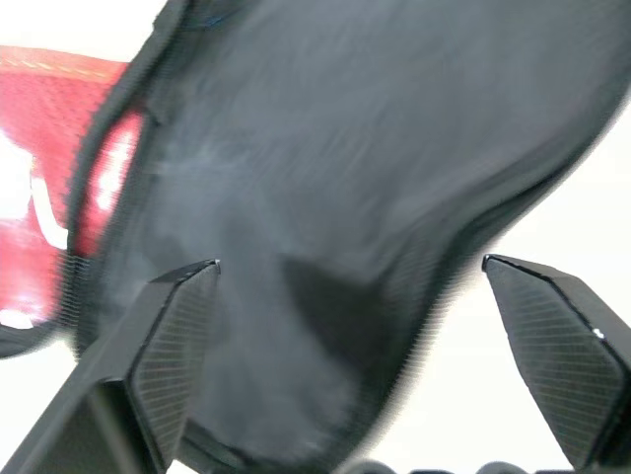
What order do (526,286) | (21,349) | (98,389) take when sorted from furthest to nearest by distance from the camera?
(21,349), (526,286), (98,389)

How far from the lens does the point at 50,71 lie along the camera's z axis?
19.1cm

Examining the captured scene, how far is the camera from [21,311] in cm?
17.4

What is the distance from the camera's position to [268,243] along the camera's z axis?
162 mm

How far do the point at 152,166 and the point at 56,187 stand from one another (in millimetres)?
47

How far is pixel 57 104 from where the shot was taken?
0.612 ft

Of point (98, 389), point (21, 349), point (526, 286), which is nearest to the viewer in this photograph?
point (98, 389)

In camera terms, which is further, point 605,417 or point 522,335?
point 522,335

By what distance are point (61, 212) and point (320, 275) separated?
0.123 meters

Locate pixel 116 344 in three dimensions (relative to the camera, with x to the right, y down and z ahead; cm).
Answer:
(-3.2, 1.8, 6.5)

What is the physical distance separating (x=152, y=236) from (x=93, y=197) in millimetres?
33

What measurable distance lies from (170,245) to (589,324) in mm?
151

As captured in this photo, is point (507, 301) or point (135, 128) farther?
point (135, 128)

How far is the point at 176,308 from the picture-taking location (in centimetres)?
7.5

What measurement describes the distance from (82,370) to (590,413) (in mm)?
85

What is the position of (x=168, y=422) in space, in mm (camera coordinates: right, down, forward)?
(-26, 33, 69)

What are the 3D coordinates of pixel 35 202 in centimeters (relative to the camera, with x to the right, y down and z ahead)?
(-12.9, -1.6, 18.1)

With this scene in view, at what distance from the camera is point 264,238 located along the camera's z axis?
0.534 feet

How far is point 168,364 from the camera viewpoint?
0.230ft

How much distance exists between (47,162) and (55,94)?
35 millimetres

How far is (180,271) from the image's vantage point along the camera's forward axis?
9.4 centimetres

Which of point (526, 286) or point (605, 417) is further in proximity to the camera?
point (526, 286)

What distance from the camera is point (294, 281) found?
0.519 ft
